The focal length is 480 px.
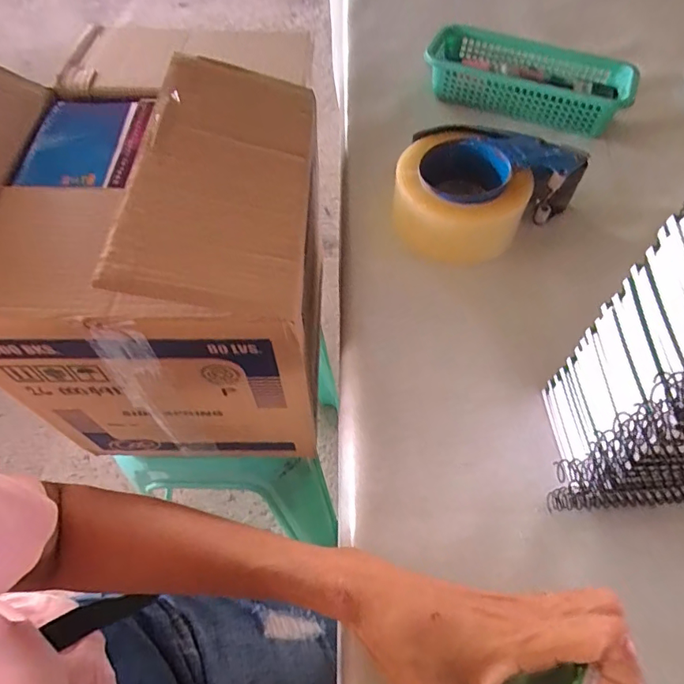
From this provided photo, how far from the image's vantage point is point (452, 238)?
16.28 inches

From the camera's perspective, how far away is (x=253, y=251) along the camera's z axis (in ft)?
1.22

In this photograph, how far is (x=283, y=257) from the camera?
1.227 feet

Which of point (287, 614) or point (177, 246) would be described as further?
point (287, 614)

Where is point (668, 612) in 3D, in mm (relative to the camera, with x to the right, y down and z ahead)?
(202, 167, 291)

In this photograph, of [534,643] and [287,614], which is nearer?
[534,643]

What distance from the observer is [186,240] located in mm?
362

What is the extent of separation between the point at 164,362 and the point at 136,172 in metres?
0.15

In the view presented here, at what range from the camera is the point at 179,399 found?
453mm

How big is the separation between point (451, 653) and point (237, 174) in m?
0.38

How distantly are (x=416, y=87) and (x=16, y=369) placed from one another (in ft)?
1.58

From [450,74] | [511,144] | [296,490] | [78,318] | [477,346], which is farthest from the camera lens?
[296,490]

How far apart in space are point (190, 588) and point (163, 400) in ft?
0.65

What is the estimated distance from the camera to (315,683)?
0.42m

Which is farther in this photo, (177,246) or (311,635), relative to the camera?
(311,635)

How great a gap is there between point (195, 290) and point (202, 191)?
0.329ft

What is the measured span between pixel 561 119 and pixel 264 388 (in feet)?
1.36

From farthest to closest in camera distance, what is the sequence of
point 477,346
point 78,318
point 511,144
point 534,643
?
1. point 511,144
2. point 477,346
3. point 78,318
4. point 534,643

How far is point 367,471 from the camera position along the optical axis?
1.108 feet

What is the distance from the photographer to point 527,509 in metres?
0.32

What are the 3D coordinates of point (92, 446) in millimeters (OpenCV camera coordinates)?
(-286, 120, 550)

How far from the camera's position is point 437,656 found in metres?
0.23

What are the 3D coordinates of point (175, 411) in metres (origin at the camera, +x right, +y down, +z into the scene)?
(-0.163, 0.068, 0.473)
